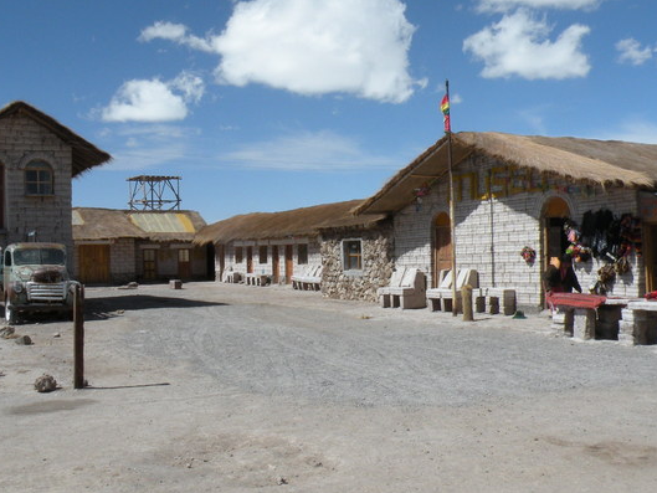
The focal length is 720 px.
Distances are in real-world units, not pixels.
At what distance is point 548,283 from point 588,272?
2.25m

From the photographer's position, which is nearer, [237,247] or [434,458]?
[434,458]

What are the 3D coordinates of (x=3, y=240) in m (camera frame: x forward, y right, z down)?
(22.09, -9.86, -0.19)

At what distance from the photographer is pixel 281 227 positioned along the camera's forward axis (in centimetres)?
3520

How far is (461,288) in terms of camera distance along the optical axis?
1916 cm

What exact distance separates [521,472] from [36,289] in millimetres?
15730

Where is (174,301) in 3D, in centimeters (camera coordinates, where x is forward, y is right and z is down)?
(2559, -542, 192)

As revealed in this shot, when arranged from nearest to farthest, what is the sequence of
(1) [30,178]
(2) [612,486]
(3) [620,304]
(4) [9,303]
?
(2) [612,486], (3) [620,304], (4) [9,303], (1) [30,178]

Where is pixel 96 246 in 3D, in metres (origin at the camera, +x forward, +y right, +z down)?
(38.61, -12.33, -0.01)

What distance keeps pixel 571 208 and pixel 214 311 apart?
33.6 feet

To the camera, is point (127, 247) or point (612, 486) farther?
point (127, 247)

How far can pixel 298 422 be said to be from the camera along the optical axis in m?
7.18

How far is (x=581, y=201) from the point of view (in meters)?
16.6

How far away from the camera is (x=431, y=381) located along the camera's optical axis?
935 centimetres

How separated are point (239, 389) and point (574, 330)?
724 cm

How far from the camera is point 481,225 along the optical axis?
19.7 m

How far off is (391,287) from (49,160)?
11.4 meters

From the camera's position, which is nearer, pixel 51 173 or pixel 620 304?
pixel 620 304

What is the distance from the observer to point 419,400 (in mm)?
8174

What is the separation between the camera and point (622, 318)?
12420mm

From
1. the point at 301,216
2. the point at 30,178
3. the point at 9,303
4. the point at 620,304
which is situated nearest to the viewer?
the point at 620,304

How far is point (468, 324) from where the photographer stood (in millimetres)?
16493

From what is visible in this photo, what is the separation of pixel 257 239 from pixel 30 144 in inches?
614
